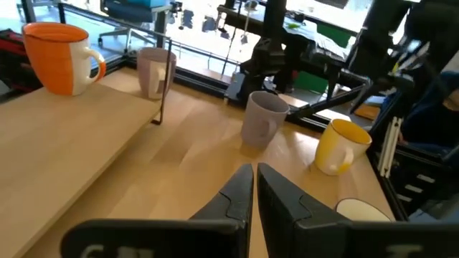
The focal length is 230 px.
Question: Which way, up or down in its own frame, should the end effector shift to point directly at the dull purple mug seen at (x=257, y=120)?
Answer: down

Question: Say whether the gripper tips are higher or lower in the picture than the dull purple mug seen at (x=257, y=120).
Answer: lower

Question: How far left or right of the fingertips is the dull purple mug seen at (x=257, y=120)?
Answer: right: 4.0 cm

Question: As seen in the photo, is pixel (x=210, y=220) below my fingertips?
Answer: yes

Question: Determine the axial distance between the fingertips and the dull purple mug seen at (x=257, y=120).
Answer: around 35.2 cm

